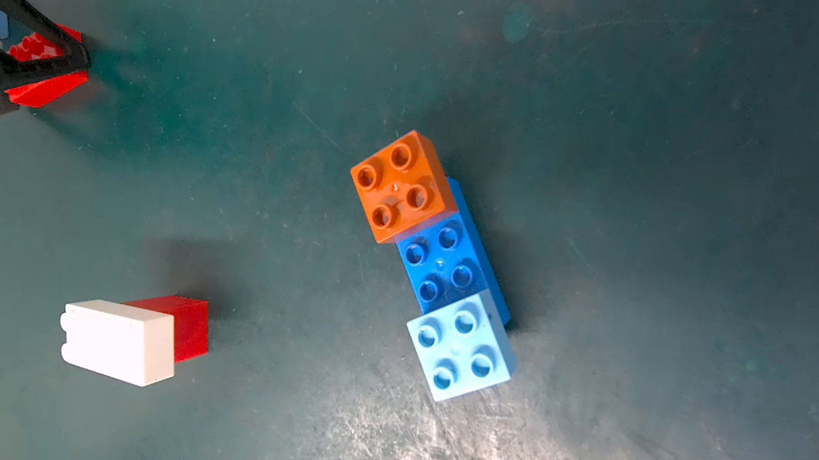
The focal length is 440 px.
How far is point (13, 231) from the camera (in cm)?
37.2
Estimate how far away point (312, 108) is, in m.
0.235
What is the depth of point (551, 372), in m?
0.193
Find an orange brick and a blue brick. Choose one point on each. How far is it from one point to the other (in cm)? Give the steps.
Orange brick: at (401, 183), depth ≈ 17.6 cm
Blue brick: at (457, 335), depth ≈ 17.0 cm
Difference across the image ≈ 6.0 cm
Depth difference = 17.6 − 17.0 = 0.6 cm
Straight-line distance = √(difference across the image² + depth difference²) = √(6.0² + 0.6²) = 6.0 cm
